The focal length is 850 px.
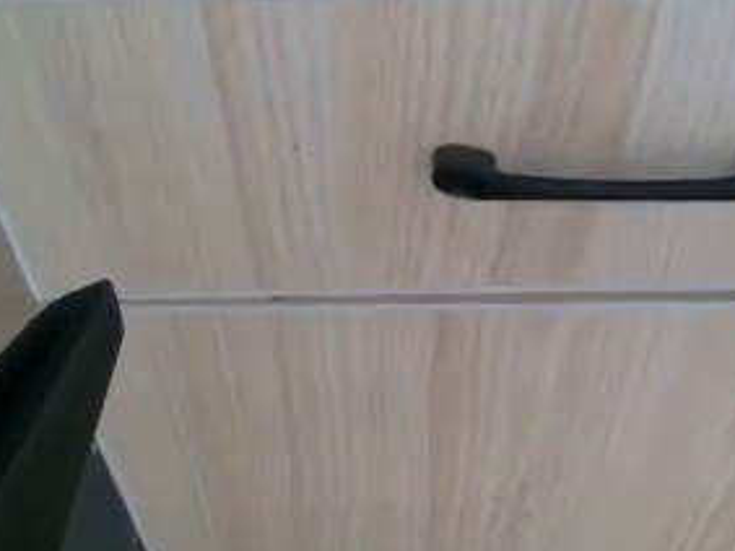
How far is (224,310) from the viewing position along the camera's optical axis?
1.201 feet

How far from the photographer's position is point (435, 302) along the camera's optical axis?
14.50 inches

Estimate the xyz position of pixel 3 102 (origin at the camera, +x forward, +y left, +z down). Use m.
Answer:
(0.283, 0.117, -0.055)

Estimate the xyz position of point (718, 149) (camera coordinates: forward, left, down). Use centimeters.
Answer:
(31.2, -12.9, -4.6)

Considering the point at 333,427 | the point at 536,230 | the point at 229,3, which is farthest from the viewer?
the point at 333,427

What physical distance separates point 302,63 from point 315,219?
2.72 inches

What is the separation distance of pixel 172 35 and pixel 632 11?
0.142 metres

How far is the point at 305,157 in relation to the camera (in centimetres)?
30.6

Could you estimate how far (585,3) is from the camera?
0.874 ft

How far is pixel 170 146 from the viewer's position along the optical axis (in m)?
0.299

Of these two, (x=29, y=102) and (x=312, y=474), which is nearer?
(x=29, y=102)

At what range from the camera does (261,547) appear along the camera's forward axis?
499 millimetres

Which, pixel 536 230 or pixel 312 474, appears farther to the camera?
pixel 312 474

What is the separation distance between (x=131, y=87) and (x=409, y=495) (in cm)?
28.1

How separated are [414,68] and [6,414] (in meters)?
0.213

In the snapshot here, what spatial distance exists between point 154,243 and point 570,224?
0.162 m

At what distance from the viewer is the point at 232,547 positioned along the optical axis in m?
0.500

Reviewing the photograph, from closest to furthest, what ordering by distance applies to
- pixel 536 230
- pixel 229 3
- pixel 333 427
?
pixel 229 3 < pixel 536 230 < pixel 333 427

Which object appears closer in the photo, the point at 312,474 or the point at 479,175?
the point at 479,175

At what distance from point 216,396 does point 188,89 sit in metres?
0.171

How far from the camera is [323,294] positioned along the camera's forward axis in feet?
1.190

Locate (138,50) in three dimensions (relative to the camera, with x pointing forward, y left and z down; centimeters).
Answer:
(27.1, 7.0, -6.9)

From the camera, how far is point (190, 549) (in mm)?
502
